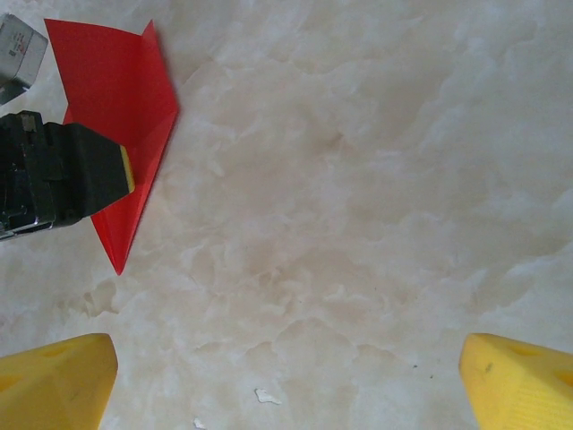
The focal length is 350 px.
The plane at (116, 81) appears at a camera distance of 28.5 centimetres.
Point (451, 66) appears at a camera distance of 18.4 centimetres.
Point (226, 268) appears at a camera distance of 23.0 centimetres.
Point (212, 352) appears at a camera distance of 22.4 centimetres.
